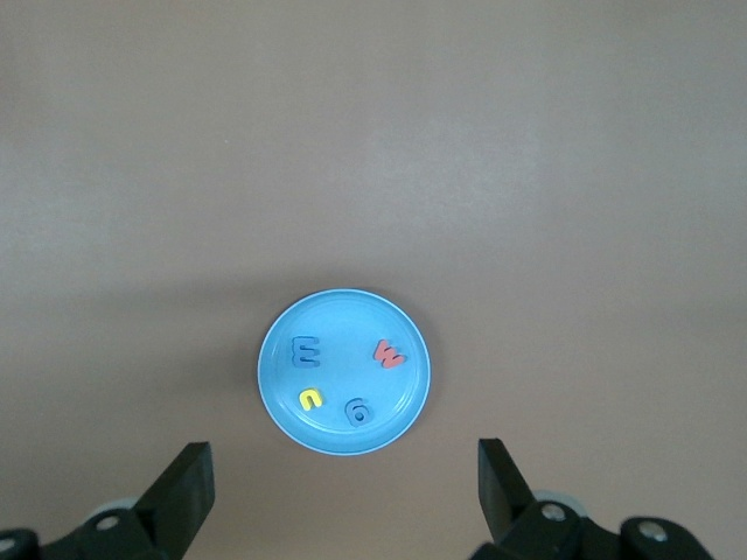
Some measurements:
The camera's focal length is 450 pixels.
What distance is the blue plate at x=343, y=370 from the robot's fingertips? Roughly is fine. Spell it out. thirty-eight centimetres
